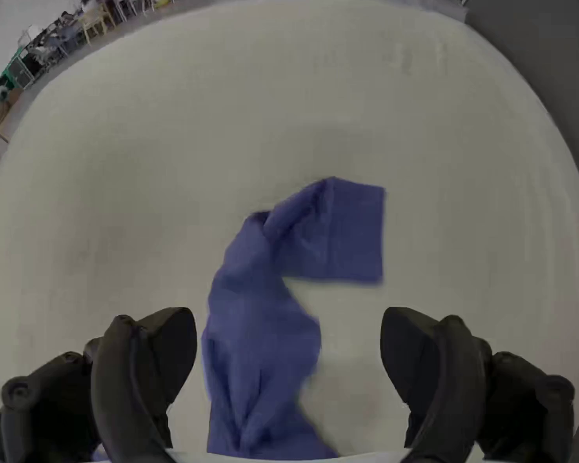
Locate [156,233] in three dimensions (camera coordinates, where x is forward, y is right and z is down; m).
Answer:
(0.207, -0.139, 0.004)

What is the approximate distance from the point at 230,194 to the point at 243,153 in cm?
5.1

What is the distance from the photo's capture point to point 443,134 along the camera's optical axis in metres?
0.223

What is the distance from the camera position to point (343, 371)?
16.5 centimetres

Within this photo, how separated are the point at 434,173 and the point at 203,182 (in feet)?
0.825

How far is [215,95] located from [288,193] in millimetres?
194

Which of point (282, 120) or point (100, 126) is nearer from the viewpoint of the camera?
point (282, 120)

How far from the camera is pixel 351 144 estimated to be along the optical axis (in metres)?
0.224

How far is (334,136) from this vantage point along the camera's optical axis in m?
0.228

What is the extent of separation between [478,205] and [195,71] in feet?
1.504

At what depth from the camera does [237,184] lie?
217mm

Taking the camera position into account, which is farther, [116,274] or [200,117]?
[200,117]

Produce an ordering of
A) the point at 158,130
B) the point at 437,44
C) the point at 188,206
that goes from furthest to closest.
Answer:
the point at 437,44, the point at 158,130, the point at 188,206

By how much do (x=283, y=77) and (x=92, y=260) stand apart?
1.161 ft

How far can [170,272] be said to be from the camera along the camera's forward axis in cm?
19.4

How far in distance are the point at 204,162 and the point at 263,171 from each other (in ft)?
0.234

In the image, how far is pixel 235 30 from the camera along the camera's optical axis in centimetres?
33.7

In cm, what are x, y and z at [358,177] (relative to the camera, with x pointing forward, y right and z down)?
(21.2, 6.9, -5.4)

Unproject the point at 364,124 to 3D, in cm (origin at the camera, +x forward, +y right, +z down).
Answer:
(23.2, 8.8, -12.4)

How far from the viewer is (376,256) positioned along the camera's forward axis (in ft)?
0.626

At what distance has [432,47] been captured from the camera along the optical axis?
294mm

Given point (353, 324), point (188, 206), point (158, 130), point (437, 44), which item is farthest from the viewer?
point (437, 44)

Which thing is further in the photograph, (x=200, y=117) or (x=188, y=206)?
(x=200, y=117)
